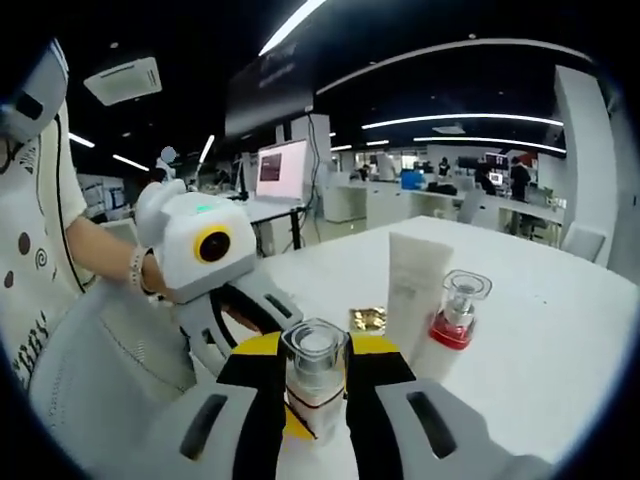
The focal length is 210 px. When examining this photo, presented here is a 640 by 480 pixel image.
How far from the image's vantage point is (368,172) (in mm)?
4478

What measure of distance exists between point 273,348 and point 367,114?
18.095 feet

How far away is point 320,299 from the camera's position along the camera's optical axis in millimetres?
418

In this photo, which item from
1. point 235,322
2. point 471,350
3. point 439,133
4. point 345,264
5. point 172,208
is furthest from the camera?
point 439,133

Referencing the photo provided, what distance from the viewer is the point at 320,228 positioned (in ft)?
11.939

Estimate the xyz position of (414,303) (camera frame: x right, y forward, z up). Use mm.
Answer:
(84, 163, -54)

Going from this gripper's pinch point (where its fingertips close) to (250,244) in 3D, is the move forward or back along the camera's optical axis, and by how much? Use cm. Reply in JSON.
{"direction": "forward", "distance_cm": 2.4}

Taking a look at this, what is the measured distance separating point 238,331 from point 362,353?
30.5cm

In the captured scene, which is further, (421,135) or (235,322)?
(421,135)

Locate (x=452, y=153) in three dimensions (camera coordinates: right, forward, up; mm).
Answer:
(3363, 4138, 2170)

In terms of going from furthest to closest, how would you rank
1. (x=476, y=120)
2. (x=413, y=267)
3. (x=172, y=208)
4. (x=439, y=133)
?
(x=439, y=133) → (x=476, y=120) → (x=413, y=267) → (x=172, y=208)

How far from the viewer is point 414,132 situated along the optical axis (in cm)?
451.2

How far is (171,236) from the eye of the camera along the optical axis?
0.104 meters

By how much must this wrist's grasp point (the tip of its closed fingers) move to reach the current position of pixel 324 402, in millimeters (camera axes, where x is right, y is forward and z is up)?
(-7, -38, -32)

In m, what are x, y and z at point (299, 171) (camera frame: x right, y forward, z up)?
(-0.061, 0.719, 0.245)

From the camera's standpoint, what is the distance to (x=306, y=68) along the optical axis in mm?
482

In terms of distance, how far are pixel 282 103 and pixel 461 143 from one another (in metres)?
5.336

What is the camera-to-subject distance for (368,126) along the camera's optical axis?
183.31 inches

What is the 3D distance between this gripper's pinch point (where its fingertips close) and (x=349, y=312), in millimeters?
256

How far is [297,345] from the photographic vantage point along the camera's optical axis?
0.093 m

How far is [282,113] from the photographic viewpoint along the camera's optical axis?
59.6 cm

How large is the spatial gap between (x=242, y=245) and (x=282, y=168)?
0.709 meters

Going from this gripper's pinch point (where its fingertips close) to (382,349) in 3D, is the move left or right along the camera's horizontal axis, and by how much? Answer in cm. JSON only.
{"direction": "right", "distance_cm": 1.9}

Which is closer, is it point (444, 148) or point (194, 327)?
point (194, 327)

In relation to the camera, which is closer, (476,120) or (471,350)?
(471,350)

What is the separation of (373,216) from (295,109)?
8.517 feet

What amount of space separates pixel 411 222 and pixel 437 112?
4482 millimetres
